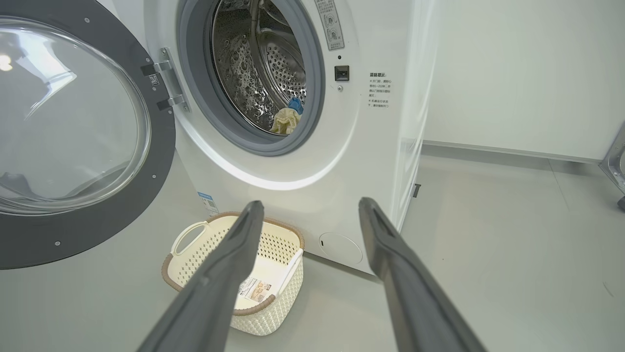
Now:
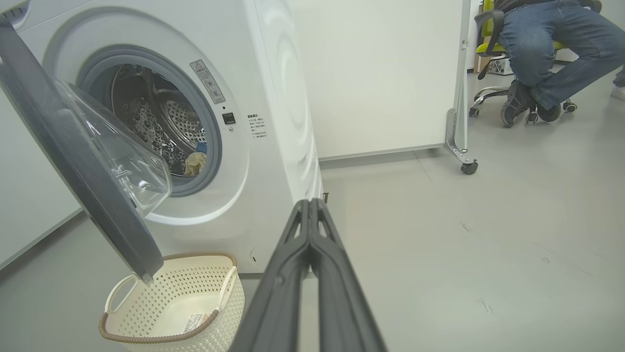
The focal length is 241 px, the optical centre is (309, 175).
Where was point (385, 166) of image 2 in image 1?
[502, 171]
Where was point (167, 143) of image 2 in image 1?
[259, 91]
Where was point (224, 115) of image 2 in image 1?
[337, 68]
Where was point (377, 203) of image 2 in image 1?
[483, 217]
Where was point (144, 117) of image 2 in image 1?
[242, 57]
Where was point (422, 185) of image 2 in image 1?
[554, 210]
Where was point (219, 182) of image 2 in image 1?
[308, 150]
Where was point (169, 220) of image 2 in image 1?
[247, 176]
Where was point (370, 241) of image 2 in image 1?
[467, 264]
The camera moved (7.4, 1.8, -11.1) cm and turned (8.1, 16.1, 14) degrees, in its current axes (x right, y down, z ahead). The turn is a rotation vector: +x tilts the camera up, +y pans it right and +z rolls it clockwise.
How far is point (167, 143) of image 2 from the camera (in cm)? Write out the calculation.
Match in image 1: (259, 91)
Lens distortion: small
Corrected for the turn = (259, 91) rotated by (-8.1, -16.1, -14) degrees = (169, 144)
Shift in x = 169 - 167 = 2 px, too small to triangulate
Depth ≈ 71.4 cm
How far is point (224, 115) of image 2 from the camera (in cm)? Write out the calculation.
Match in image 1: (337, 68)
Lens distortion: small
Corrected for the turn = (337, 68) rotated by (-8.1, -16.1, -14) degrees = (248, 109)
Shift in x = 248 - 224 = 24 px
Pixels from centre = 248 - 309 = -61 px
Depth = (focal length · move right - pixels from centre · move ahead) / shift = (241 · 7.4 - (-61) · (-11.1)) / 24 = (1783.4 - 677.1) / 24 = 1106.3 / 24 = 46.1 cm
